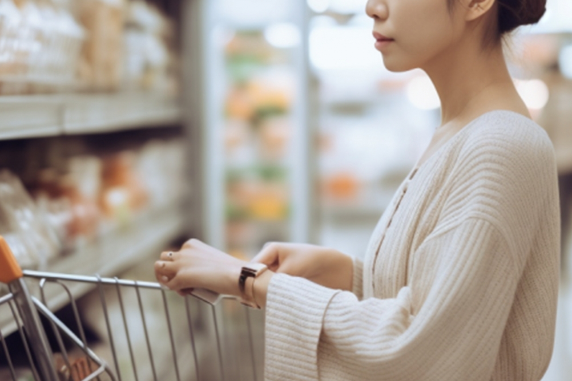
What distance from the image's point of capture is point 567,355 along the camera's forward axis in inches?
199

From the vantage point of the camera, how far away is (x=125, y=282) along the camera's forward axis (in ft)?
4.84

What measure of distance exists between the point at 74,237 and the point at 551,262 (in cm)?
173

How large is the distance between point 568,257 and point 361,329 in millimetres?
7555

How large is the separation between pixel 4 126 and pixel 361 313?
112cm

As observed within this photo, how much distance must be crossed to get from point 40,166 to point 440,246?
223 centimetres

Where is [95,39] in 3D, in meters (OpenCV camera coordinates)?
(-0.66, -0.53, 2.85)

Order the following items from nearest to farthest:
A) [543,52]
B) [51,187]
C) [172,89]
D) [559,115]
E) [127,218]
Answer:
[51,187] < [127,218] < [172,89] < [559,115] < [543,52]

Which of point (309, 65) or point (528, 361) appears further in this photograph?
point (309, 65)

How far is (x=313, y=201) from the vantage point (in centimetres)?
463

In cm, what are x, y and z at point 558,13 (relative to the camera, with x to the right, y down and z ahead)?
(150, -97, 452)

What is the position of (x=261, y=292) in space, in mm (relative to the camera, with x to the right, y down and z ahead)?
(-38, 156, 1278)

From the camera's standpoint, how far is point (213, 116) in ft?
14.5

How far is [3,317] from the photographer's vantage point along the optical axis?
1.93 metres

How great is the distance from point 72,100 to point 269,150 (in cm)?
257

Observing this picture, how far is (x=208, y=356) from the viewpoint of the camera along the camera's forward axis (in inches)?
169

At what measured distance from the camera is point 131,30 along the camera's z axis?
337 cm

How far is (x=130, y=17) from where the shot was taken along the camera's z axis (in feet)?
10.8

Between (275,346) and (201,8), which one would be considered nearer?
(275,346)

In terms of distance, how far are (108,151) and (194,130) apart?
0.65m

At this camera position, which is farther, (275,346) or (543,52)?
(543,52)

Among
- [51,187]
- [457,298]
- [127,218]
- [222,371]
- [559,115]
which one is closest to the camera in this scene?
[457,298]

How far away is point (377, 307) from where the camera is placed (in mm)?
1197
